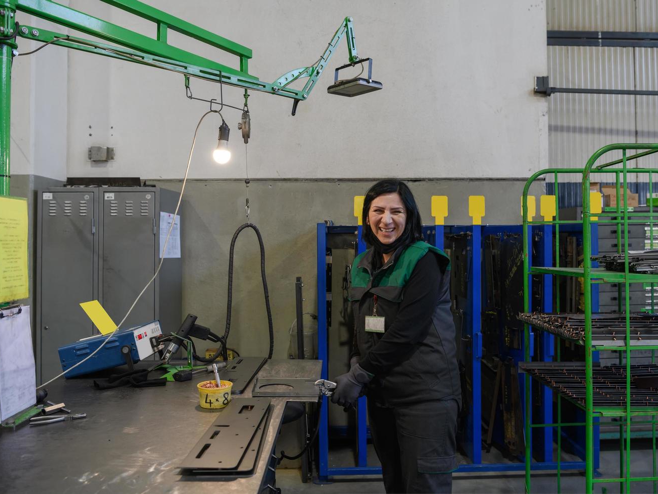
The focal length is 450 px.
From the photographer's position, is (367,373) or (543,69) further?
(543,69)

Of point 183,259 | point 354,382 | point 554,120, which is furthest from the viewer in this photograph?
point 554,120

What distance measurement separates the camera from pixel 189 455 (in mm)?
1244

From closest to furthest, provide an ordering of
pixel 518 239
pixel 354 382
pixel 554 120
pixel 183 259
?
pixel 354 382 < pixel 518 239 < pixel 183 259 < pixel 554 120

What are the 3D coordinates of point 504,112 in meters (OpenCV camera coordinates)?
(1.41, -1.08, 3.60)

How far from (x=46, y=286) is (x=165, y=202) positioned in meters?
0.96

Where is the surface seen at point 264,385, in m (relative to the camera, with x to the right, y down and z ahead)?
(-0.27, 0.58, 1.88)

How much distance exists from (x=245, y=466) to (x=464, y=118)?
316 cm

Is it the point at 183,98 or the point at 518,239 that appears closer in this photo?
the point at 518,239

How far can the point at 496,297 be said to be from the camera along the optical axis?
3.07 metres

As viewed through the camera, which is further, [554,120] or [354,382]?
[554,120]

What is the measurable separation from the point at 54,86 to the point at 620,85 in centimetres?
487

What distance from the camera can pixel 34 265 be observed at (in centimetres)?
313

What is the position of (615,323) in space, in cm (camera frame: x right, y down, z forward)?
(133, 35, 208)

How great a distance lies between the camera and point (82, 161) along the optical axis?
3.53 metres

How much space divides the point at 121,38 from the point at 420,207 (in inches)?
94.4

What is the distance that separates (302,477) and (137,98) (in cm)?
304

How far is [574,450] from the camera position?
3.11 meters

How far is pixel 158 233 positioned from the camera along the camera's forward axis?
10.1 feet

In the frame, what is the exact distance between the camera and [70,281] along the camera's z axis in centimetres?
307

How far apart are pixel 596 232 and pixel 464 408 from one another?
1.44 m

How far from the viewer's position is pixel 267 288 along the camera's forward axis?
3.16 metres

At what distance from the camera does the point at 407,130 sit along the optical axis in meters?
3.57
